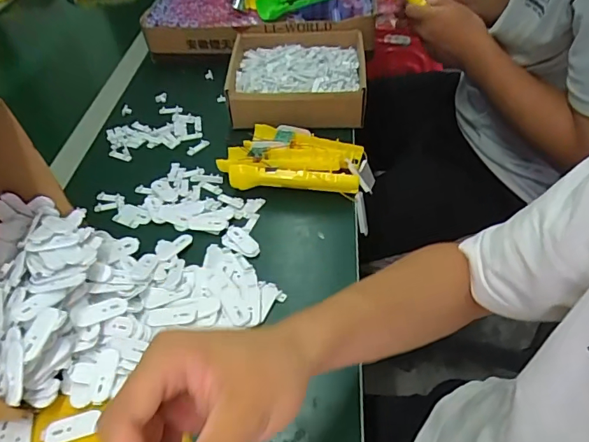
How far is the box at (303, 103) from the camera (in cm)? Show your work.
Endpoints: (225, 79), (366, 79)
True size ≈ 22.8 cm
Size in pixels = 366 - 225 = 141 px
Focal length ≈ 450 px
Distance = focal length * true size / size in pixels = 450 * 22.8 / 141 = 72.8 cm
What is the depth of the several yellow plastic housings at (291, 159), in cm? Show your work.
Endpoints: (217, 159), (362, 165)
True size ≈ 19.9 cm
Size in pixels = sqrt((362 - 217)^2 + (165 - 159)^2) = 145 px
Distance = focal length * true size / size in pixels = 450 * 19.9 / 145 = 61.8 cm
